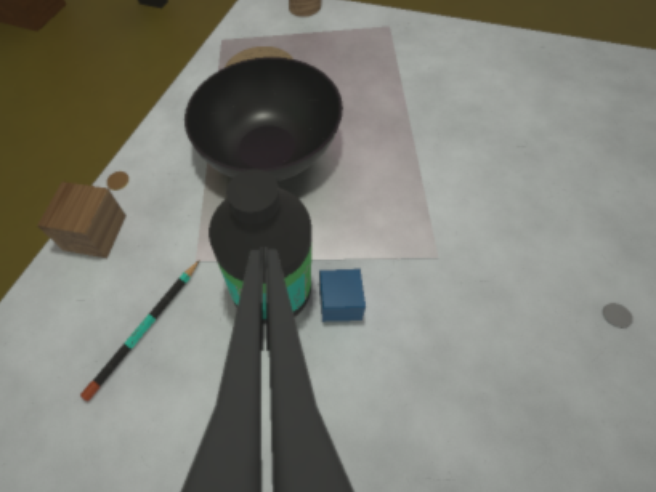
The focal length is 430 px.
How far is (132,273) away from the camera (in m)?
0.36

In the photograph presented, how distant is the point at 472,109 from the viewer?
0.47m

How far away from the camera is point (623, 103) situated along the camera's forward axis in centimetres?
47.7

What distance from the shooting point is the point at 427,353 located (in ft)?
1.15

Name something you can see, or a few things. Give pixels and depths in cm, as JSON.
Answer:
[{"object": "bottle", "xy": [262, 229], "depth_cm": 25.2}, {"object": "pencil", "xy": [137, 335], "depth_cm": 33.0}, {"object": "bowl", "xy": [263, 117], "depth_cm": 44.6}, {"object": "block", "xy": [342, 295], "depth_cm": 33.3}, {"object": "coin", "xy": [618, 314], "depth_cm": 37.1}]

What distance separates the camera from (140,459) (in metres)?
0.30

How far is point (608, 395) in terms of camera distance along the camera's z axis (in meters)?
0.34

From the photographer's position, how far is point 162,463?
299mm
